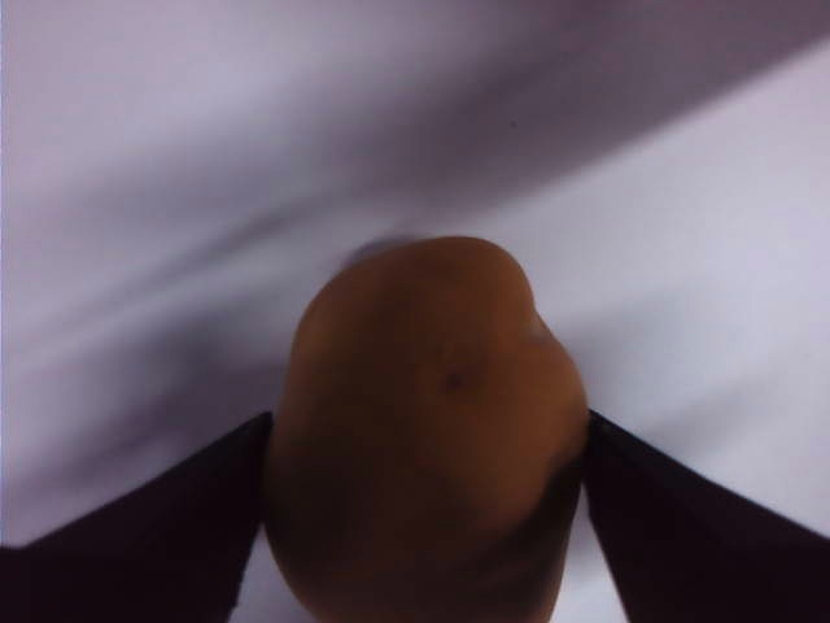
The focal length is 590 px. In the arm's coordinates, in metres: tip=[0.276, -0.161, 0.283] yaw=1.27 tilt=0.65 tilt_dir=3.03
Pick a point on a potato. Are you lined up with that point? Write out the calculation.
Potato: at (436, 427)
Spot straight below the gripper: (424, 431)
Error right in the picture: about 0.008 m
Error up in the picture: about -0.003 m
Picture right, in the arm's axes = (cos(yaw), sin(yaw)) = (cos(1.27), sin(1.27)) = (0.296, 0.955)
Picture up, in the arm's axes = (-sin(yaw), cos(yaw)) = (-0.955, 0.296)
Move = error right * picture right + error up * picture up = 0.008 * (0.296, 0.955) + (-0.003) * (-0.955, 0.296) = (0.005, 0.007) m
Target = tip + move = (0.276, -0.161) + (0.005, 0.007) = (0.281, -0.154) m
Distance to move = sqrt(0.005^2 + 0.007^2) = 0.009 m
Lined up (within 0.02 m)? 0.009 < 0.02, so yes
